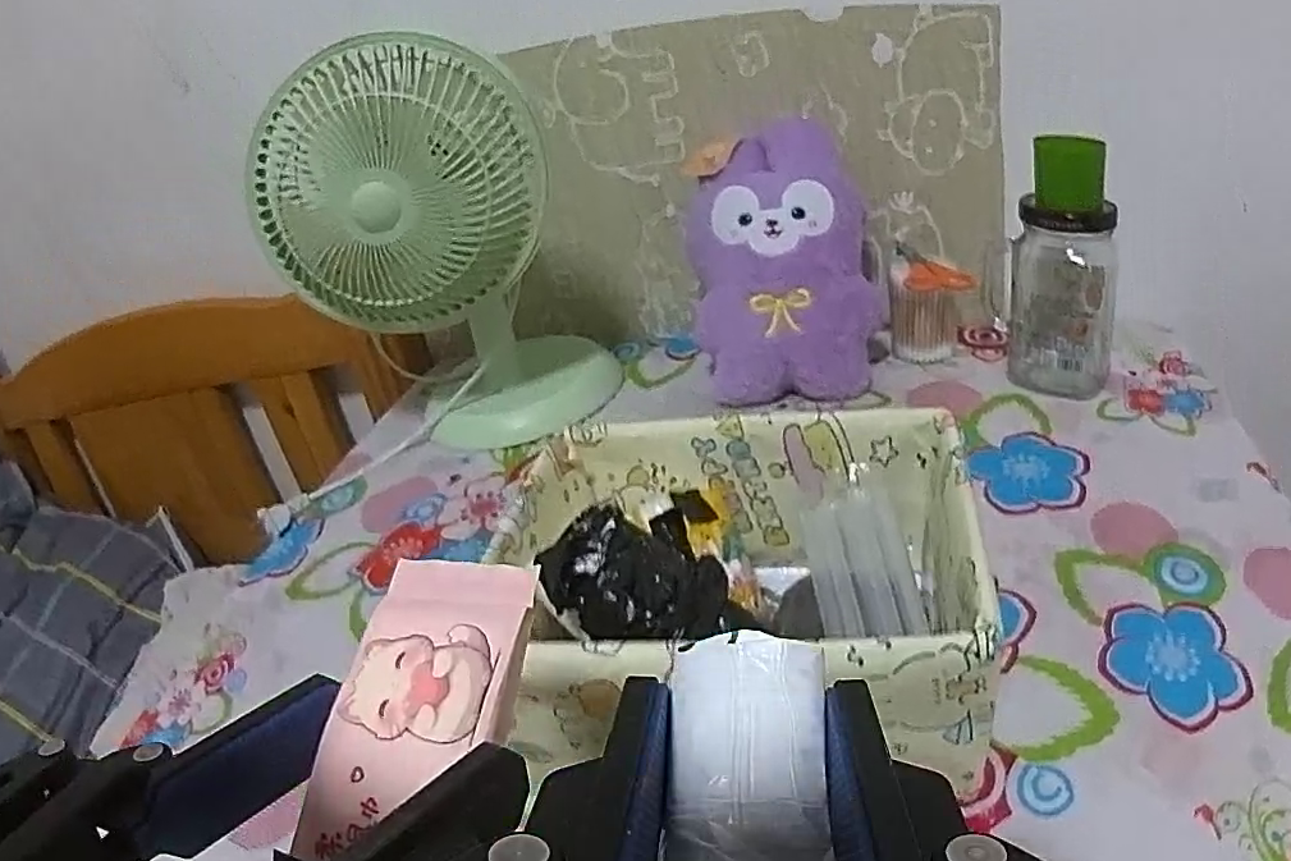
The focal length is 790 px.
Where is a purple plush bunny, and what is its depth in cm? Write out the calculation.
Location: (773, 232)
Endpoints: (695, 273), (861, 254)
Size in the image = √((861 − 695)² + (273 − 254)²) = 167 px
True size ≈ 12.4 cm
Distance from the camera = focal length × true size ÷ size in the image = 790 × 12.4 ÷ 167 = 58.7 cm
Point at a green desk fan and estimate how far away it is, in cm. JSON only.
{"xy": [397, 157], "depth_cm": 41.9}
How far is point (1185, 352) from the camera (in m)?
0.583
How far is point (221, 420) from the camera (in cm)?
80.4
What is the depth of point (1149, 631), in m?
0.354
